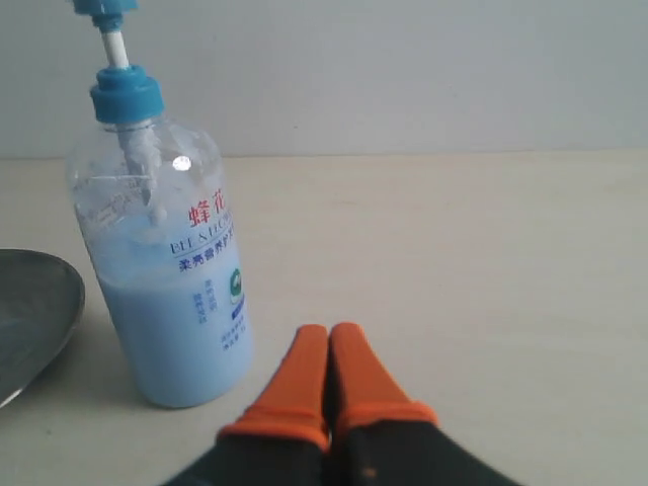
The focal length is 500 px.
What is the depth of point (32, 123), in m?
0.723
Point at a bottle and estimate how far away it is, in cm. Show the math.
Position in the image: (167, 273)
Endpoints: (75, 214), (223, 186)
Size in pixels = √((223 − 75)² + (214 − 186)²) = 151 px
Actual size ≈ 8.2 cm
Depth = focal length × actual size ÷ size in pixels = 500 × 8.2 ÷ 151 = 27.2 cm
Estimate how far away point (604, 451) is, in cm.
29.8
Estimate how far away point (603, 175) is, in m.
0.600
